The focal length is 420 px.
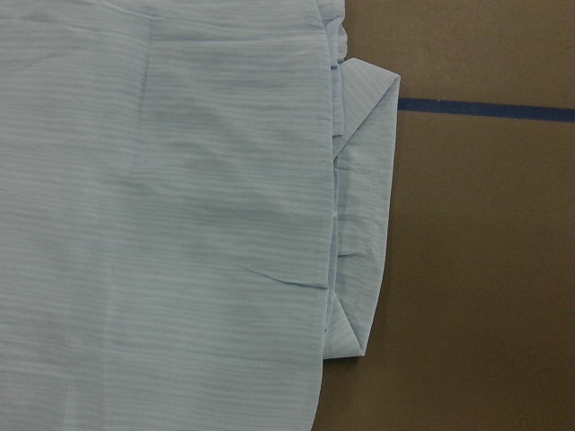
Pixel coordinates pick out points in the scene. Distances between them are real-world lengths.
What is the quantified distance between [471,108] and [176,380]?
286mm

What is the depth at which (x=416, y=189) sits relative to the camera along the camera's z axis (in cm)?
29.6

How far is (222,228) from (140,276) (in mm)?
69

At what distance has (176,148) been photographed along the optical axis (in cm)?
31.1

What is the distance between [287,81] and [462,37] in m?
0.13

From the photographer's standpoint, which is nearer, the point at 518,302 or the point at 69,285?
the point at 518,302

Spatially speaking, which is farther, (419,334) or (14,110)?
(14,110)

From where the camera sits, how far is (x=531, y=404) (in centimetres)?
27.2

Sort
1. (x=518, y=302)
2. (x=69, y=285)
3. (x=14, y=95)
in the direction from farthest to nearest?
(x=14, y=95) → (x=69, y=285) → (x=518, y=302)

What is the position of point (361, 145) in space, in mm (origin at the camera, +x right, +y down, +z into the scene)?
(53, -50, 301)

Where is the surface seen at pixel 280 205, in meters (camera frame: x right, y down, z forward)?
(-0.006, -0.006, 0.299)

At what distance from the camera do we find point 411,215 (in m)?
0.29

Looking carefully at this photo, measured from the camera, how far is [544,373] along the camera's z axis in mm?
274

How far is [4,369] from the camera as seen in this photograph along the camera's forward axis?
294 mm

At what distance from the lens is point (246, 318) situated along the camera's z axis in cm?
29.2

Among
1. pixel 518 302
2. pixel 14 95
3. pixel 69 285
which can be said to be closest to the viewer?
pixel 518 302

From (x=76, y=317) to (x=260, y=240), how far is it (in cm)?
14.4

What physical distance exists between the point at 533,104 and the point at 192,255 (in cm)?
26.9

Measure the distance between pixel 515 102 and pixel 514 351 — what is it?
17.4 centimetres

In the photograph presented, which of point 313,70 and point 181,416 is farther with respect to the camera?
point 313,70

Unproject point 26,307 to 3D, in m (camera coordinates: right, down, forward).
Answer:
(-0.190, 0.068, 0.301)

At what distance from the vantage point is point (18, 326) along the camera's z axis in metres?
0.30

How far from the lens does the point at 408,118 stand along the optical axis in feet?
0.99
